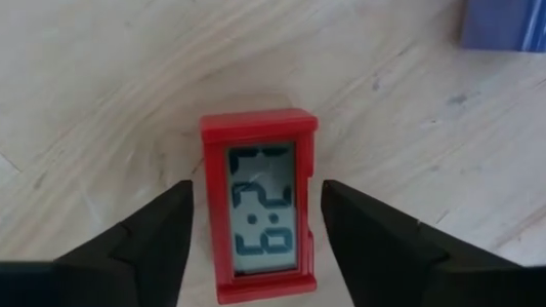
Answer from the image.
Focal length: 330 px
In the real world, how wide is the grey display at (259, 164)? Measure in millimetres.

20 mm wide.

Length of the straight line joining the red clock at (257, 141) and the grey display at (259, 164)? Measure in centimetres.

Roughly 0.8 cm.

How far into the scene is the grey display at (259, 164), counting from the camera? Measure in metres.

Roughly 0.097 m.

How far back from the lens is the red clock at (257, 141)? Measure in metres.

That's 0.094 m.

